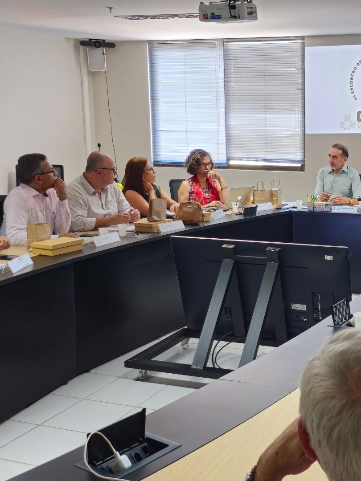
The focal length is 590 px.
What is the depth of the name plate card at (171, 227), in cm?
423.4
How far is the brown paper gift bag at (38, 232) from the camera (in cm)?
350.4
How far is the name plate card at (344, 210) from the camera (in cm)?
516.0
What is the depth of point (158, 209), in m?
4.211
